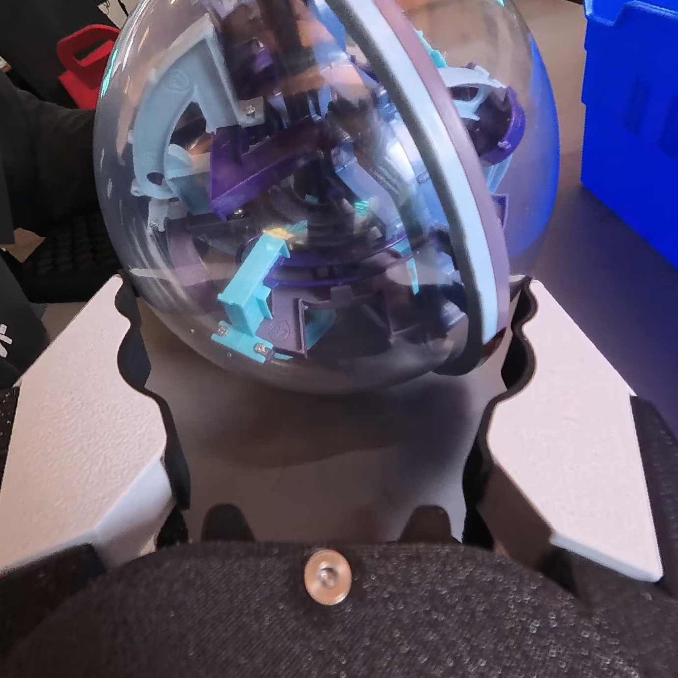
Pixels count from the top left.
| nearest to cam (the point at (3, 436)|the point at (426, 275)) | The point at (3, 436) |
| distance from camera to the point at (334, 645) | 1.9 inches |
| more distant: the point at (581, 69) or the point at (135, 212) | The point at (581, 69) |
